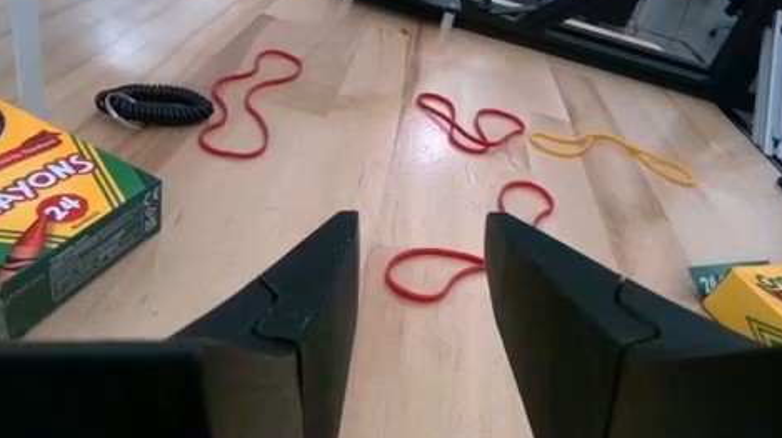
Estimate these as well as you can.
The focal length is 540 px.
How far forward along the gripper's pointing direction does the crayon box at (781, 302) sit relative to the gripper's fingertips, in millimeters? Format: JSON
=> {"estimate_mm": 117}
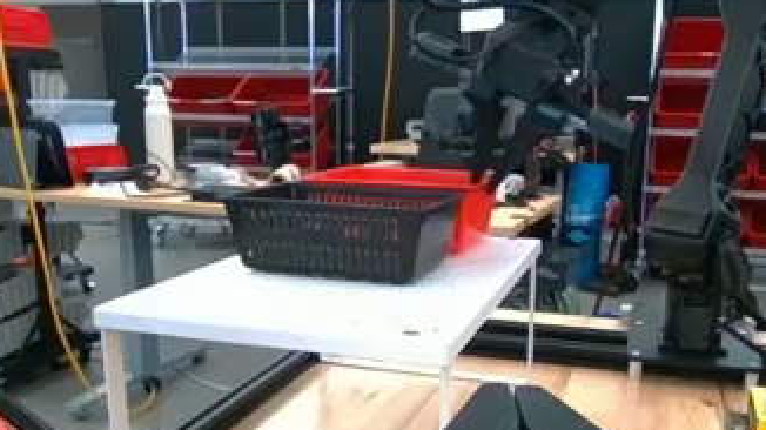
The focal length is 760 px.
How far forward along the gripper's pointing direction does the basket at (353, 231) sit relative to the gripper's fingertips, in millimeters? Format: JSON
=> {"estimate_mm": 395}
